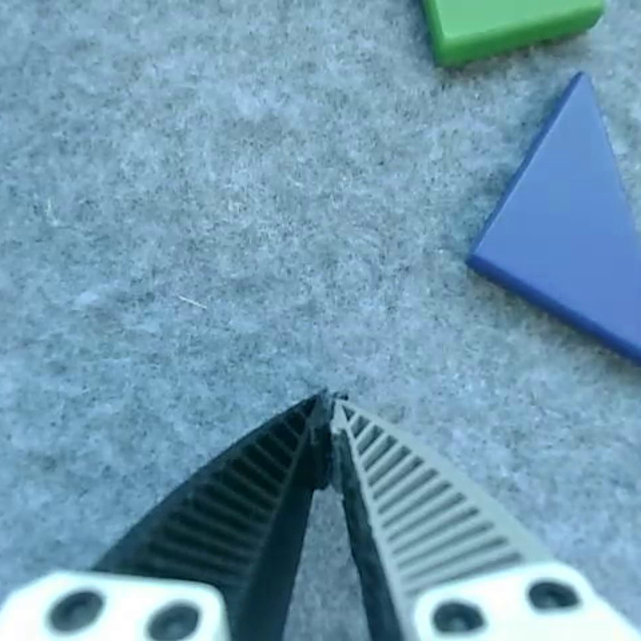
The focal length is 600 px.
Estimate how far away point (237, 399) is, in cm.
13.2
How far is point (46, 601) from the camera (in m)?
0.07
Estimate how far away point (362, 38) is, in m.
0.14
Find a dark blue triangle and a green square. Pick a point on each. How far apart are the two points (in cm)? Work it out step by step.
Dark blue triangle: pixel (580, 239), depth: about 12.1 cm
Green square: pixel (509, 24), depth: about 12.5 cm
Difference across the image: about 4.7 cm
Depth difference = 12.5 - 12.1 = 0.4 cm
Total distance = sqrt(difference across the image^2 + depth difference^2) = sqrt(4.7^2 + 0.4^2) = 4.7 cm
